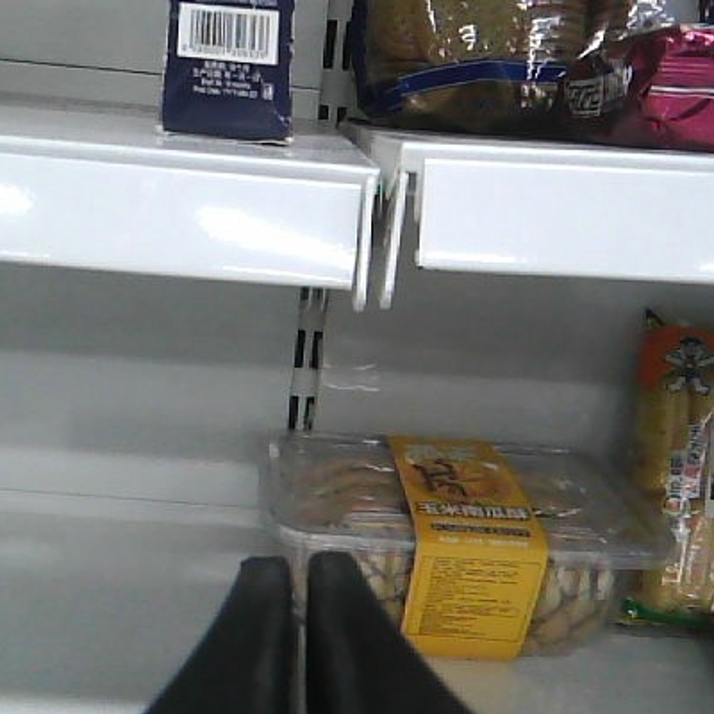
The breadth of the yellow label at <482, 545> is about 7.4 centimeters.
